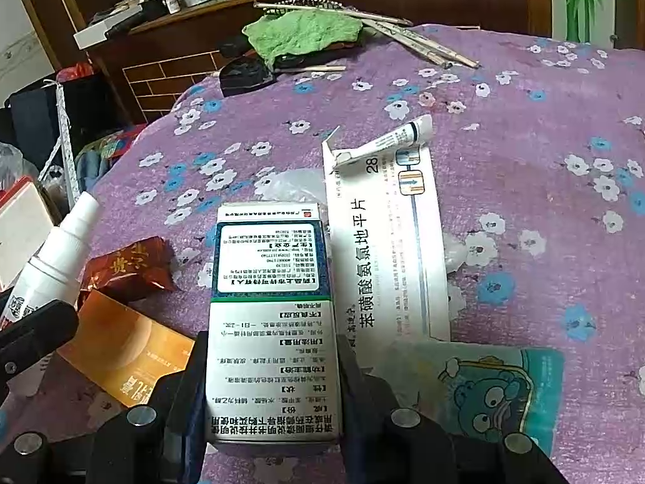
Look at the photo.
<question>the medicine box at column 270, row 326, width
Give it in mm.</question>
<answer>34</answer>
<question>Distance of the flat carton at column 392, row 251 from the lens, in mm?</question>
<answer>161</answer>
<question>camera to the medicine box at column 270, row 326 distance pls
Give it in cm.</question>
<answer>10.2</answer>
